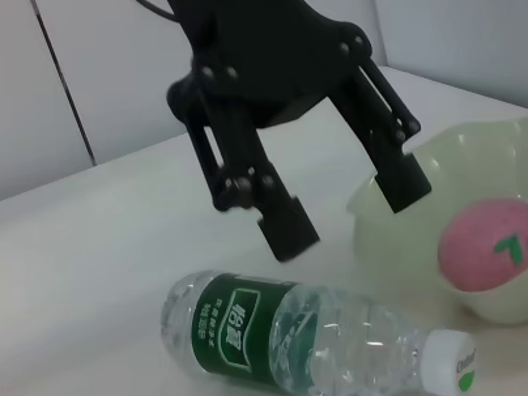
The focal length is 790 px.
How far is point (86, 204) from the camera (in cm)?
77.8
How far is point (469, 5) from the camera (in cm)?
77.4
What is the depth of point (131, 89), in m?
0.888
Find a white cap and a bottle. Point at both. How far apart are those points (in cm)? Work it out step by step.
White cap: at (450, 361), depth ≈ 37.6 cm
Bottle: at (324, 344), depth ≈ 40.2 cm
Offset across the image ≈ 5.8 cm
Depth offset = 40.2 − 37.6 = 2.6 cm
Total distance = √(offset across the image² + depth offset²) = √(5.8² + 2.6²) = 6.4 cm
